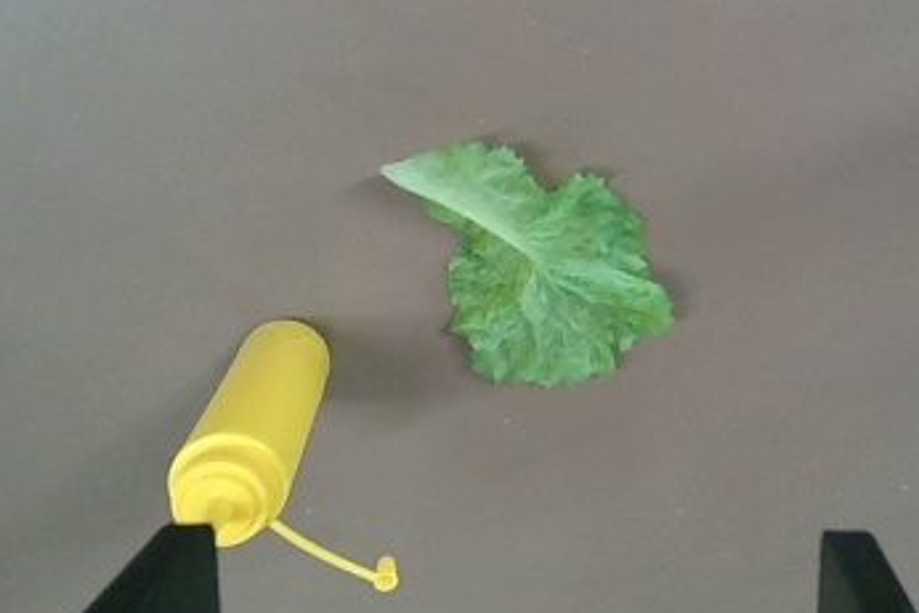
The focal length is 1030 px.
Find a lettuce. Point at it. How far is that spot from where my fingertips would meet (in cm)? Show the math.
Where the fingertips would meet: pixel (528, 556), depth ≈ 16.4 cm
Lettuce: pixel (540, 269), depth ≈ 53.3 cm
Ahead = object depth - fingertip depth = 53.3 - 16.4 = 36.9 cm
Right of the fingertips ≈ -1.8 cm
Down from the fingertips ≈ -1.5 cm
Distance = sqrt(ahead^2 + right^2 + down^2) = sqrt(36.9^2 + (-1.8)^2 + (-1.5)^2) = 37.0 cm
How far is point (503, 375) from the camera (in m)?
0.56
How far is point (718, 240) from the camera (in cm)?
56.3
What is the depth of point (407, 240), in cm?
54.3
